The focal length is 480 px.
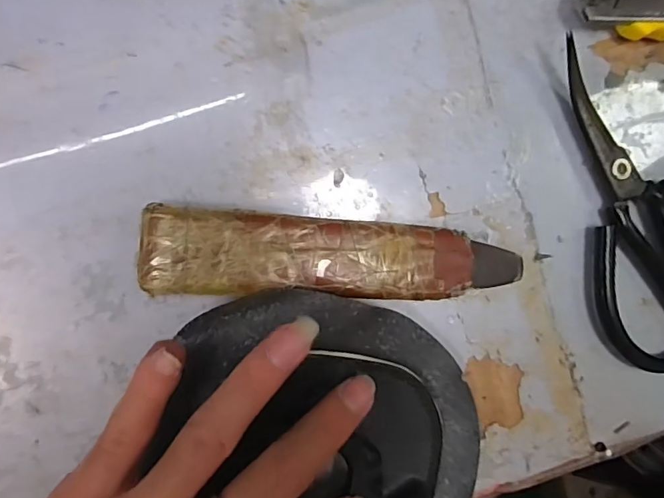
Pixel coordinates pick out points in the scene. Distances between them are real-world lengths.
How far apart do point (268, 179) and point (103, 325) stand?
105 millimetres

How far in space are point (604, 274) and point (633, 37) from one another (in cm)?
12.8

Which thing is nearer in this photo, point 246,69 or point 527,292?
point 246,69

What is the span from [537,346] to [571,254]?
0.178 ft

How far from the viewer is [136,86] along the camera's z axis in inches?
8.62

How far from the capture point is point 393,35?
0.803 feet

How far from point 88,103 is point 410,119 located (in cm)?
15.5

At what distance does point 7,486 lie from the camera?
21.7 cm

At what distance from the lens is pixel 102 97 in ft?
0.71

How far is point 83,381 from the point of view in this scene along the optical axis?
221 mm

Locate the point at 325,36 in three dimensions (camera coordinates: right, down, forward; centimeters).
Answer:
(-0.4, -10.5, 23.8)

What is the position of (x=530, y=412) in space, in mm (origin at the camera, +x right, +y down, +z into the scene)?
(109, 90, 273)

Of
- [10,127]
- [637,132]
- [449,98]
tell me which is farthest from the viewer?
[637,132]

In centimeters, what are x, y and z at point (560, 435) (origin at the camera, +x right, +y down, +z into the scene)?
(12.7, 10.4, 27.8)

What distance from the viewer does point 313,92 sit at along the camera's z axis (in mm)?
238

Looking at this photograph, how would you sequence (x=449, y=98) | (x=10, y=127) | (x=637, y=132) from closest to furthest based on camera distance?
(x=10, y=127) → (x=449, y=98) → (x=637, y=132)

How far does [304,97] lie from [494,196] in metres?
0.11

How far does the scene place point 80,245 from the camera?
0.22 meters

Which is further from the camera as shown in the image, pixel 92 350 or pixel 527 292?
pixel 527 292

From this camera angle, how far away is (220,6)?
225 millimetres

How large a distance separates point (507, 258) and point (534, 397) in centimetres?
8.1

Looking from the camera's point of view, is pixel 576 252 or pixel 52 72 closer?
pixel 52 72

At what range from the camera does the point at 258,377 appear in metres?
0.18
